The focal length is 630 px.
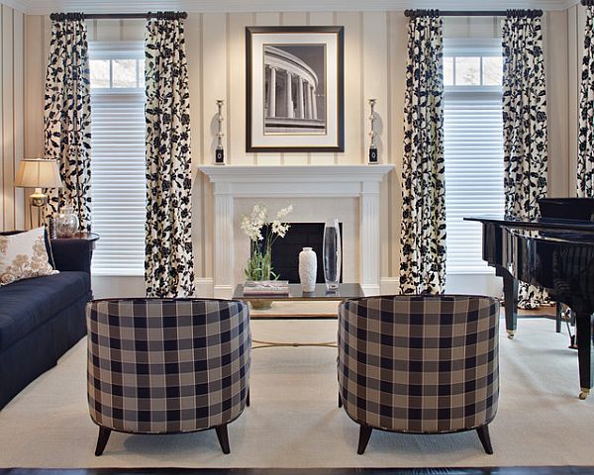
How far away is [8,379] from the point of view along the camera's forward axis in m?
3.55

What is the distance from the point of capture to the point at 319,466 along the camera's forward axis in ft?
8.95

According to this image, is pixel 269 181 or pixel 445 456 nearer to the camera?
pixel 445 456

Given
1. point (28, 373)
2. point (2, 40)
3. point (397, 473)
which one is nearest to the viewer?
point (397, 473)

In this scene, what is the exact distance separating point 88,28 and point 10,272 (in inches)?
117

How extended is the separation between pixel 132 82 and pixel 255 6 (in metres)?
1.49

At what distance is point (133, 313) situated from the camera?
8.80 feet

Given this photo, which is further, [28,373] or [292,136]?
[292,136]

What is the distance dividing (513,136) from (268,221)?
102 inches

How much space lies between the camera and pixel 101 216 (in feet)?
21.6

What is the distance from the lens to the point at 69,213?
19.3ft

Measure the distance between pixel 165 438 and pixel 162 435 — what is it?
0.03 metres

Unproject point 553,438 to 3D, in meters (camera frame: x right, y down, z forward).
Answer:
(1.23, 0.97, 3.03)

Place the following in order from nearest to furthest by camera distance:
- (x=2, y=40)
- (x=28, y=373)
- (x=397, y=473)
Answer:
(x=397, y=473)
(x=28, y=373)
(x=2, y=40)

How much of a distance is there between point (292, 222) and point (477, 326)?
3939 millimetres

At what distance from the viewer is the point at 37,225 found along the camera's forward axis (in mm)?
6555

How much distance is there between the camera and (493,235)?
4398 mm

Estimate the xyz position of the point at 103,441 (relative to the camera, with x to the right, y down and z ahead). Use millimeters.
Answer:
(-877, 927, 2859)

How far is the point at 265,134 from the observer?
6434 millimetres

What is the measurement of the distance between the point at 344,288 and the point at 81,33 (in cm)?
387

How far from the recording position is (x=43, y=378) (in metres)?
4.03

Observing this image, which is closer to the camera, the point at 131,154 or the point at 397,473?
the point at 397,473

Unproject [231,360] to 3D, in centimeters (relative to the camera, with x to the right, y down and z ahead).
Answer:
(-29, 55, 282)
